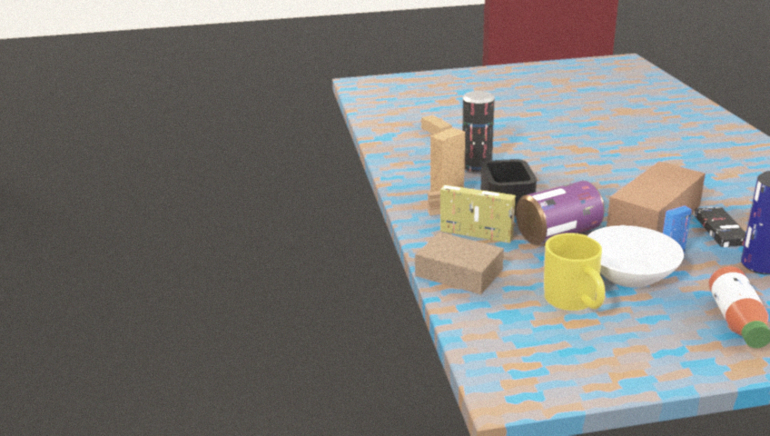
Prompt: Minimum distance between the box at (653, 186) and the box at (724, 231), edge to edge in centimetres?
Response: 0.5 centimetres.

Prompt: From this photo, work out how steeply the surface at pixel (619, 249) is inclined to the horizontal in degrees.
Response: 47 degrees.

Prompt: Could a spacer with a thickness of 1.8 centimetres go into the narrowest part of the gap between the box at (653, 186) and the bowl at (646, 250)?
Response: Yes.

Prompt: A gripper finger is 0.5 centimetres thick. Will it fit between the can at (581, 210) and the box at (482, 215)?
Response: Yes.

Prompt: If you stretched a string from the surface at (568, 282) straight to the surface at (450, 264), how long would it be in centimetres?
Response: 15.7 centimetres.

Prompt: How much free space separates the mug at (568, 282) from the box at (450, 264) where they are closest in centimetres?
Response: 6.8 centimetres.

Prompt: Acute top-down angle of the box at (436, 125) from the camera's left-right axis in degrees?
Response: 60 degrees.

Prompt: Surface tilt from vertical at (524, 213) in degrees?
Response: 0 degrees.

